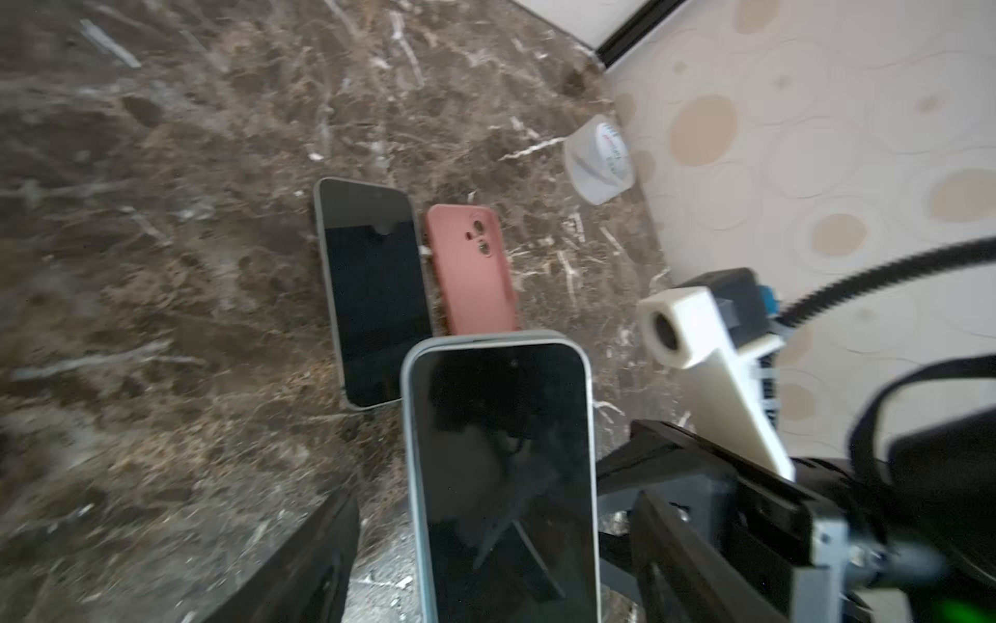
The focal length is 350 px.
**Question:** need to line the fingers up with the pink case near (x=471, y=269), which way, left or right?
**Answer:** left

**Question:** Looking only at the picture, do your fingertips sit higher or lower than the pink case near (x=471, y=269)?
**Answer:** lower

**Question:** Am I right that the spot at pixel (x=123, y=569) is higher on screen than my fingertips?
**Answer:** no

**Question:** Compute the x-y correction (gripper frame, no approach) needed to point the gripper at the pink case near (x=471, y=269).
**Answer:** left by 1.9 cm, down by 2.1 cm

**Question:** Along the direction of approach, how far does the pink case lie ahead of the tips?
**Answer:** 22.9 cm

